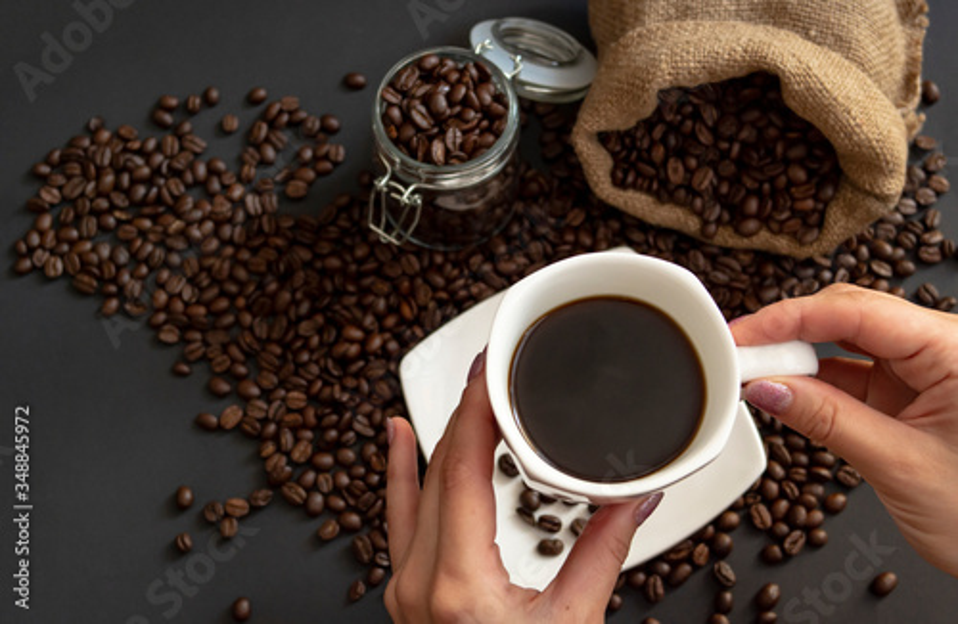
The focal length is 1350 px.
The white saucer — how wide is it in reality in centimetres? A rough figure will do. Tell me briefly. Best guess: 15 centimeters.
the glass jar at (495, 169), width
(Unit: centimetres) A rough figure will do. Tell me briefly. Maybe 8 centimeters.
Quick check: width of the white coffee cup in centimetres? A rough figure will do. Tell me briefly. Probably around 8 centimeters.
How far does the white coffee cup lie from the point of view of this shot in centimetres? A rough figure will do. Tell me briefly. Around 46 centimeters.
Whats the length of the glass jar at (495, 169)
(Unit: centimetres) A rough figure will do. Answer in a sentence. That's around 13 centimeters.
